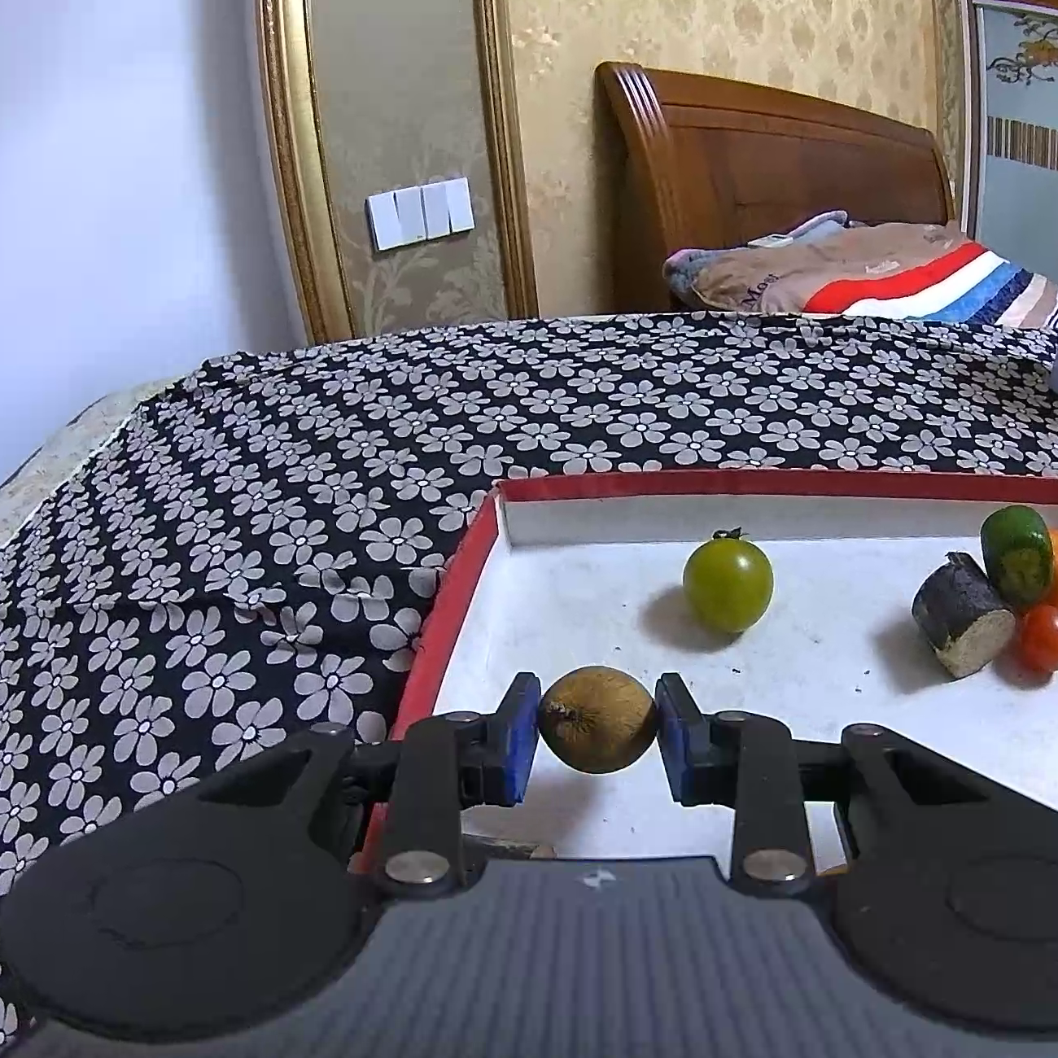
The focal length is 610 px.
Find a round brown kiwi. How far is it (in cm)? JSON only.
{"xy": [597, 719], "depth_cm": 13.7}
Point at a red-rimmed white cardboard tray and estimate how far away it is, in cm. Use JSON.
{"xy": [799, 485], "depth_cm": 25.5}
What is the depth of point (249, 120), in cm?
63.5
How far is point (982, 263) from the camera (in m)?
1.38
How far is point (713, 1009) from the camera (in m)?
0.04
